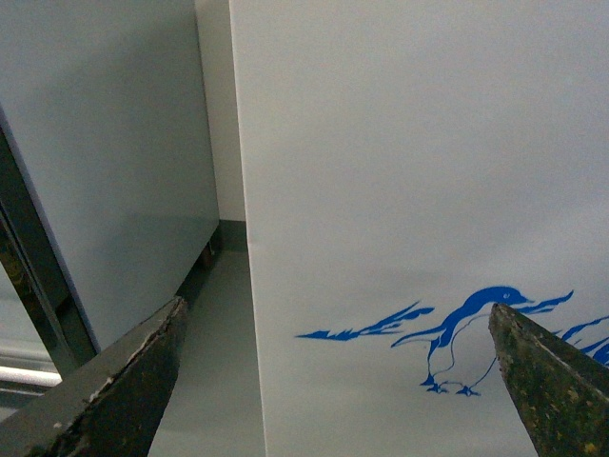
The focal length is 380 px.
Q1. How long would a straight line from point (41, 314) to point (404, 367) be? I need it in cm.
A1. 44.5 centimetres

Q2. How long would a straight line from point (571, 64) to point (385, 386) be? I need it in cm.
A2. 28.8 centimetres

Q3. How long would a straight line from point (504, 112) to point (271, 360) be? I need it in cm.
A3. 28.1 centimetres

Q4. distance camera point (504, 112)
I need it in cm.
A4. 22.1 centimetres

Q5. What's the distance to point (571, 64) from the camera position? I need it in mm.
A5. 205 millimetres

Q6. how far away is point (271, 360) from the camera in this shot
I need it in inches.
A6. 14.3 inches

